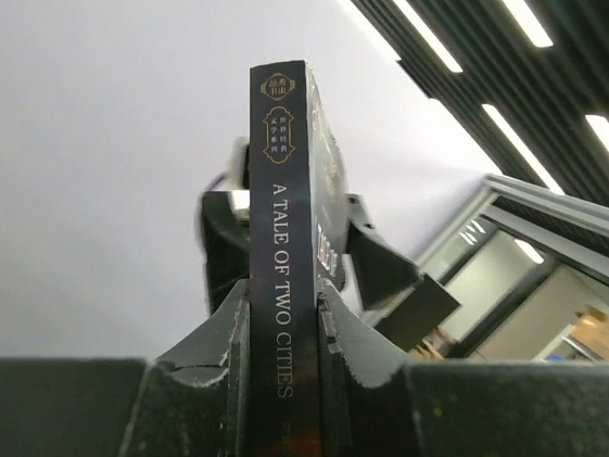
Say the depth of the spot at (123, 346). Give it in cm. Roughly is fine. Just the number.
Answer: 82
Say the depth of the spot at (102, 408). Give it in cm. Roughly is fine. Just the number.
Answer: 4
Say the depth of the spot at (119, 195). Give it in cm. Roughly is fine. Just the number.
Answer: 73
Say the depth of the spot at (384, 293). Give it in cm. Roughly is fine. Just the number.
Answer: 29
Say the depth of the spot at (560, 105). Give it in cm. Roughly is fine. Just the number.
Answer: 277
